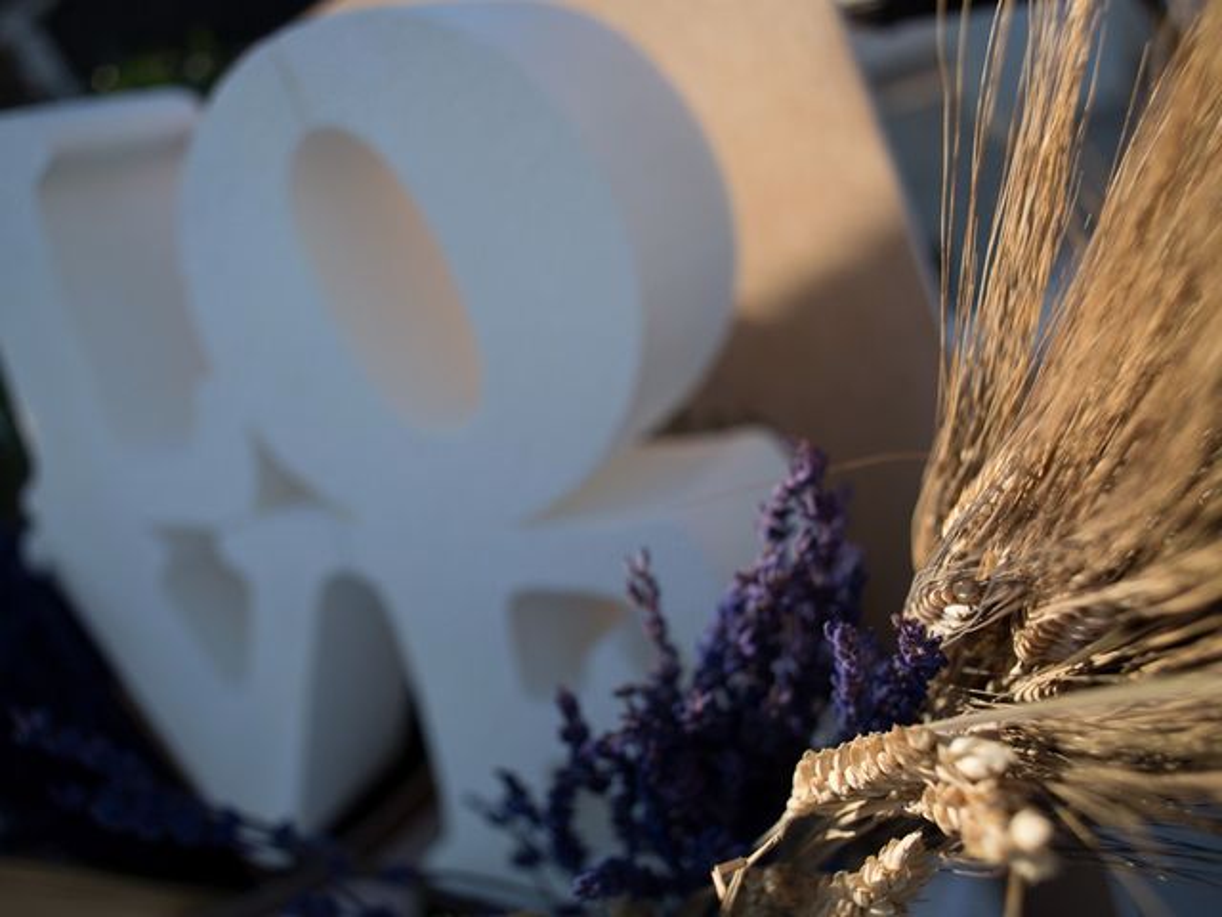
the dried flower bunch at <722, 713> observed depth = 57.3 cm
the dried flower bunch at <722, 713> aperture needed = 9.6 cm
